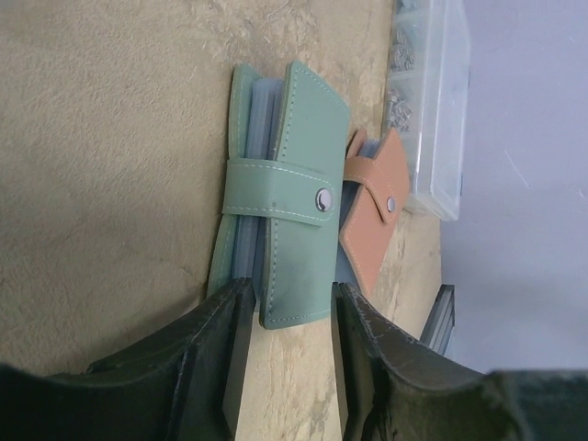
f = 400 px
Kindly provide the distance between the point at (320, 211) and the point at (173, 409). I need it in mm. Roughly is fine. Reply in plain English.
Straight-line distance, the point at (320, 211) to the point at (173, 409): 114 millimetres.
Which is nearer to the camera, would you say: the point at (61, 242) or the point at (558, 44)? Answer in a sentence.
Between the point at (61, 242) and the point at (558, 44), the one that comes first in depth is the point at (61, 242).
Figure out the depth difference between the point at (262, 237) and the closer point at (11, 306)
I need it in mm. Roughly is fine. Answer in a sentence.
Compared with the point at (11, 306), the point at (262, 237) is farther from the lens by 54 millimetres.
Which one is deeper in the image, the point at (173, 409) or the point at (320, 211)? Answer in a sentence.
Of the two, the point at (320, 211) and the point at (173, 409), the farther is the point at (320, 211).
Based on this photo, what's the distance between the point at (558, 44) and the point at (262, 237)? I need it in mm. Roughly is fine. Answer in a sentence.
The vector from the point at (558, 44) to the point at (262, 237) has a length of 474 millimetres.
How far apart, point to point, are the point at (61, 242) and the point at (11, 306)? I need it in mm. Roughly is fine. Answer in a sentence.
The vector from the point at (61, 242) to the point at (11, 306) has a length of 19 millimetres.
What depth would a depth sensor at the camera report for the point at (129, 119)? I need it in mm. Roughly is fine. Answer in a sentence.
In camera coordinates, the point at (129, 119) has a depth of 125 millimetres.
